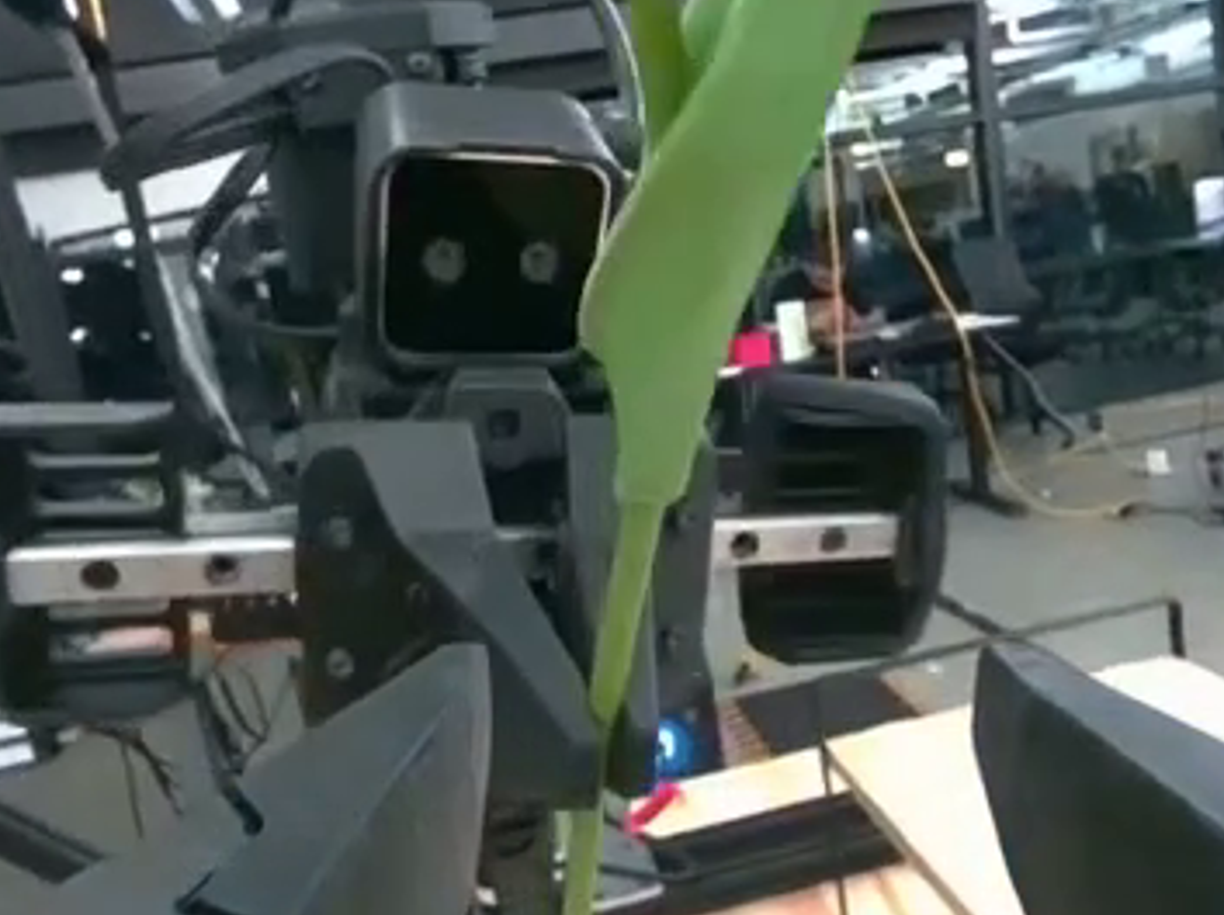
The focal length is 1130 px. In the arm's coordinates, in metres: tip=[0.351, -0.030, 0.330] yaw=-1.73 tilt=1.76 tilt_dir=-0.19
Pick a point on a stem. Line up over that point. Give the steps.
Stem: pixel (639, 518)
Going straight down, the gripper lands at: (762, 702)
Offset right in the image ≈ -0.009 m
Offset up in the image ≈ 0.022 m
Image right, in the arm's axes = (cos(yaw), sin(yaw)) = (cos(-1.73), sin(-1.73)) = (-0.159, -0.987)
Image up, in the arm's axes = (-sin(yaw), cos(yaw)) = (0.987, -0.159)
Move = offset right * image right + offset up * image up = -0.009 * (-0.159, -0.987) + 0.022 * (0.987, -0.159) = (0.023, 0.005) m
New position = tip + move = (0.351, -0.030) + (0.023, 0.005) = (0.374, -0.025) m
Distance to move = sqrt(0.023^2 + 0.005^2) = 0.024 m
Lined up to begin with (within 0.02 m)? 0.024 >= 0.02, so no
